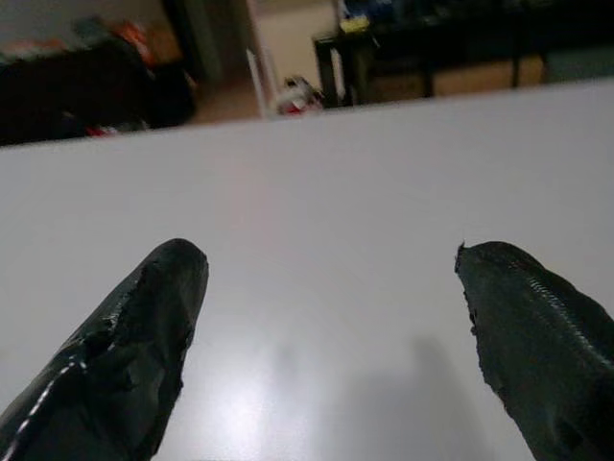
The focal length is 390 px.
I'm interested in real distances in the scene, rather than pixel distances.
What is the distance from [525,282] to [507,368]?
0.75 inches

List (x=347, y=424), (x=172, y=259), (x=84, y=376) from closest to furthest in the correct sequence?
1. (x=84, y=376)
2. (x=172, y=259)
3. (x=347, y=424)

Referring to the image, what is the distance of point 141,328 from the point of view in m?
0.069

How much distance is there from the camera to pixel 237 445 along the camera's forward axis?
0.653ft

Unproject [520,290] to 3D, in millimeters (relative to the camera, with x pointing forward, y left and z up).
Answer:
(73, -40, -12)

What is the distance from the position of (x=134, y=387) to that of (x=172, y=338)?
14 mm

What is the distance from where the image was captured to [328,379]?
0.714ft

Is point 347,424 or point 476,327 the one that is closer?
point 476,327

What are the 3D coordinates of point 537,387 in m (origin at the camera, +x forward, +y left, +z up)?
(0.069, -0.041, -0.029)

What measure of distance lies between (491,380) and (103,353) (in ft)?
0.259

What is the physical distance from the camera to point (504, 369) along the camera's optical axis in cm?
8.1

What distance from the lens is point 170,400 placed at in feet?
0.246

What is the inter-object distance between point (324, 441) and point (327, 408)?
17 mm

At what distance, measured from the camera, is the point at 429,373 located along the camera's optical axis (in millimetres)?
205

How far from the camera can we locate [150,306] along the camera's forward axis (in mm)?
72

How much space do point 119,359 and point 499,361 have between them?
2.91 inches

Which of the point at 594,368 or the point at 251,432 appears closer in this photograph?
the point at 594,368

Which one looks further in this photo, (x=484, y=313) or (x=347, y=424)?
(x=347, y=424)

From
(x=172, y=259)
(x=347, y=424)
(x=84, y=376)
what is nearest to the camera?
(x=84, y=376)

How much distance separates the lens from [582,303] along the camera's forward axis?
0.066m

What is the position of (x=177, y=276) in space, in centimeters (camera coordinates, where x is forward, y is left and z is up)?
(8.3, 2.8, -1.1)

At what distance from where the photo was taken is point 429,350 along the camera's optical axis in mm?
216

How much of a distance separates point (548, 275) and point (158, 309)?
7.4cm
